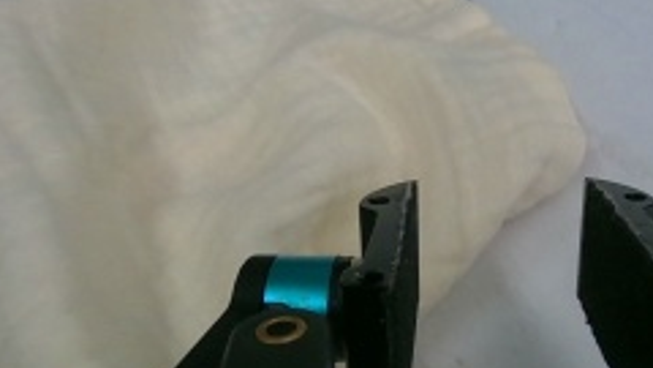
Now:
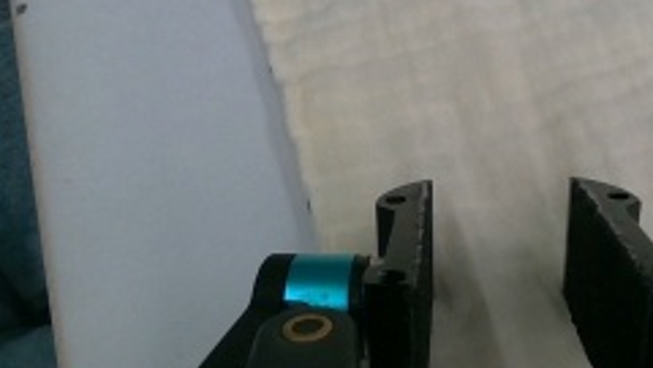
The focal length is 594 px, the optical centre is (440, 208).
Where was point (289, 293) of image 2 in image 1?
on the gripper
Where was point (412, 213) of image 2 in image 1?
on the gripper
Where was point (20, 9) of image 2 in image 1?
out of view
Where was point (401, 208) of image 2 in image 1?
on the gripper
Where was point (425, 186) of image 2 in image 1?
on the gripper
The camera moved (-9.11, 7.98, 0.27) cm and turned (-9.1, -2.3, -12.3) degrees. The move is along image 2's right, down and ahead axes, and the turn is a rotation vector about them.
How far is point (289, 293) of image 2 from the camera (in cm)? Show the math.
Same point in image 1: it moves with the camera, so can't triangulate
Depth ≈ 7.7 cm
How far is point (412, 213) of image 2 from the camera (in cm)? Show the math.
Same point in image 1: it moves with the camera, so can't triangulate
Depth ≈ 8.6 cm
